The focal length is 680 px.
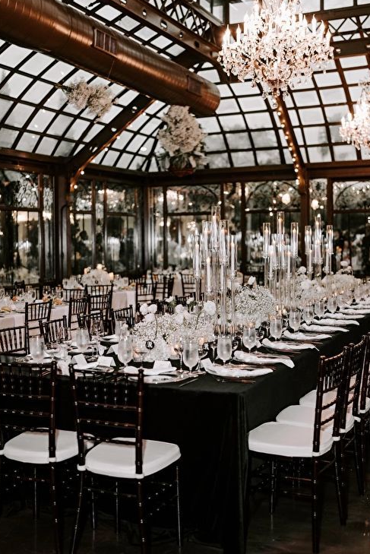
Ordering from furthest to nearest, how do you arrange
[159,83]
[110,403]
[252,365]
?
[159,83]
[252,365]
[110,403]

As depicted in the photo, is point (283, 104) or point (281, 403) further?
point (283, 104)

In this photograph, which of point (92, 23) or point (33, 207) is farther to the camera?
point (33, 207)

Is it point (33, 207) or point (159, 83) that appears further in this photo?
point (33, 207)

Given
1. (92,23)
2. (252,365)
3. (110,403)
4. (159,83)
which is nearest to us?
(110,403)

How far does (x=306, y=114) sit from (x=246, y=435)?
12446mm

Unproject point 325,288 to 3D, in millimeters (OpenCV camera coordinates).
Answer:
(1905, 154, 9194)

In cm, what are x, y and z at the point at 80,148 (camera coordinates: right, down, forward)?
(-230, -281, 1490)

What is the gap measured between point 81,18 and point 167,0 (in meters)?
3.16

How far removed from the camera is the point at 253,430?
14.4 ft

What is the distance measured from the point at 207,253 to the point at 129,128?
10.8 metres

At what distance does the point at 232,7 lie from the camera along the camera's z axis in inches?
512

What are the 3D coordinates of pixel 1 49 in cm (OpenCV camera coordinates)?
(-289, -357, 1068)

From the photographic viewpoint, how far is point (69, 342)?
17.9 ft

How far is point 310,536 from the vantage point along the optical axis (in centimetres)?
414

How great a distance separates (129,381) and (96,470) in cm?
58

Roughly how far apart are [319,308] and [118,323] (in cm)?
297

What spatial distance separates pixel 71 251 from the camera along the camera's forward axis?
14.6 meters

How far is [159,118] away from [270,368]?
12741 millimetres

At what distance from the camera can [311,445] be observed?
410cm

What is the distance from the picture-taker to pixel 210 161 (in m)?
17.0

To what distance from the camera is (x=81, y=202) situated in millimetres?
15320

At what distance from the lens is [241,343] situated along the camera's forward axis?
5810mm
